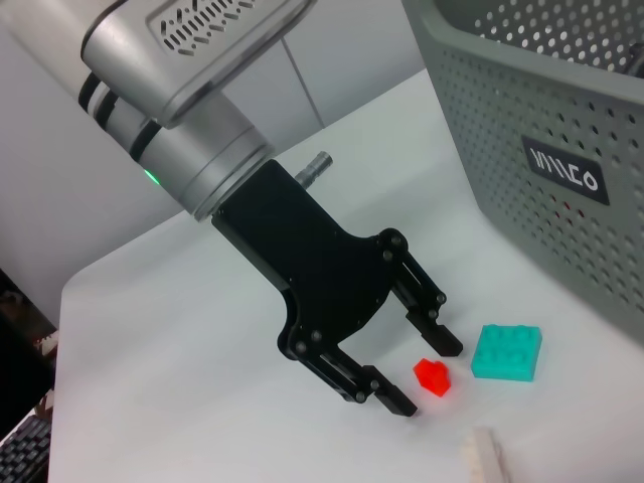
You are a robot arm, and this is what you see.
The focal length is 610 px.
From where the picture was taken, the spot at pixel (258,193) is about twenty-eight centimetres away.
The spot at pixel (508,19) has a depth from the camera of forty-two centimetres.
The camera's distance to the spot at pixel (366,159) comes out to sixty centimetres.
Of the two, the spot at pixel (590,454) and the spot at pixel (227,65), the one nearest the camera is the spot at pixel (227,65).
